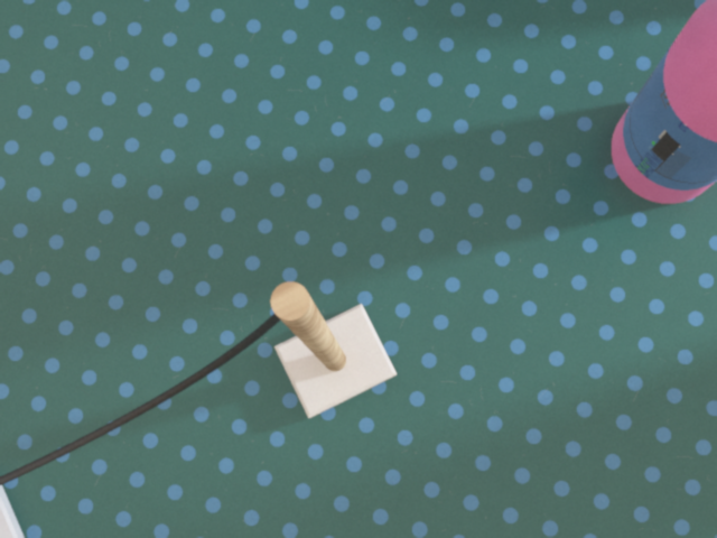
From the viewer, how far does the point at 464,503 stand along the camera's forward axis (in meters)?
0.720

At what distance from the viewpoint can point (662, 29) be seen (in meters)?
0.765

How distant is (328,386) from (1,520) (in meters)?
0.231

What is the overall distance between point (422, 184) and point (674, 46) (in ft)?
0.715

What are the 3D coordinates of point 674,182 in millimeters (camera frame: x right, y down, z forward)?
(200, -55, 690)

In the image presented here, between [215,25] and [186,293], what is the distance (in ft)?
0.633

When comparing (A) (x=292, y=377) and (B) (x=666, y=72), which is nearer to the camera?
(B) (x=666, y=72)

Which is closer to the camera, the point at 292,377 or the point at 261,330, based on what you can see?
the point at 261,330

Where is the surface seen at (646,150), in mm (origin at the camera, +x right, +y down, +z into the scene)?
(178, -73, 674)

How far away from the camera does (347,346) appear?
0.723m

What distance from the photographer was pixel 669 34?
76.5cm

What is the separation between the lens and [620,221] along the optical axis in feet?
2.445

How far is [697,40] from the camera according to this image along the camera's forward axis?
0.558 metres

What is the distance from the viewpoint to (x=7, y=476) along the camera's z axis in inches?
20.12

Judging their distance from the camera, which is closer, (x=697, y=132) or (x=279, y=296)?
(x=279, y=296)

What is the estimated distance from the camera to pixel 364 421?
0.730 meters

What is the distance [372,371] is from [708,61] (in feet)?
0.965

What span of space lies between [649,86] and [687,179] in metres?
0.071

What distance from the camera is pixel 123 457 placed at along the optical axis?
732mm

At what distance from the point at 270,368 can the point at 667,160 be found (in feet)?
0.951

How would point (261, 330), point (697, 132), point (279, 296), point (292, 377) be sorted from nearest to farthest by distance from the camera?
point (279, 296)
point (261, 330)
point (697, 132)
point (292, 377)

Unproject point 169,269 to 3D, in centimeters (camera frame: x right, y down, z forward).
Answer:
(-13.0, 0.0, 75.1)

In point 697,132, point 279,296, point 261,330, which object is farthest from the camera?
point 697,132
